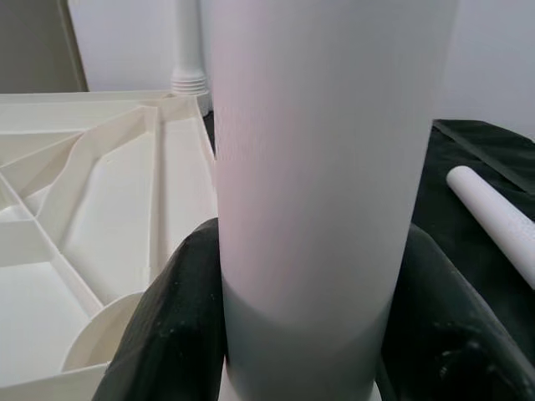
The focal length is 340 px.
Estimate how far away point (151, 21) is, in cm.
42.7
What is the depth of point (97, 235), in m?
0.216
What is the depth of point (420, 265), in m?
0.063
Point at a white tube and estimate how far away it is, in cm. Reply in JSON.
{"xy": [326, 83], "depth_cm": 4.9}
